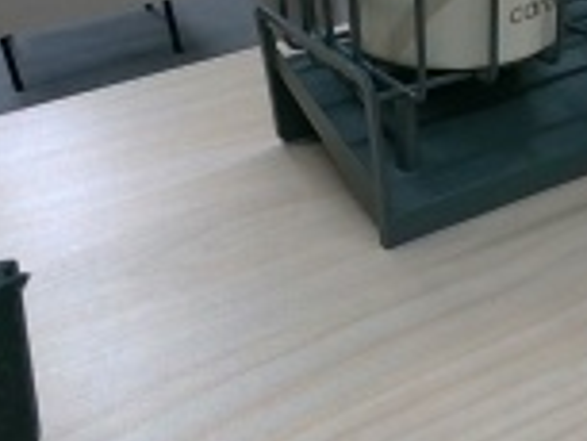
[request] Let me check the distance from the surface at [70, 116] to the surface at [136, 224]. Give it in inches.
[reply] approx 4.6 in
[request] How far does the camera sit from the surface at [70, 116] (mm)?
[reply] About 409 mm from the camera.
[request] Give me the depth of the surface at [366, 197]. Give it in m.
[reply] Looks like 0.294 m.
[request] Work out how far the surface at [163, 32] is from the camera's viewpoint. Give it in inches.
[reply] Depth: 93.5 in.
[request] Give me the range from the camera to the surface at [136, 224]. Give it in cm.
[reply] Looks like 31.6 cm.
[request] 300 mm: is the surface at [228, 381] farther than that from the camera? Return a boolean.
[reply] false
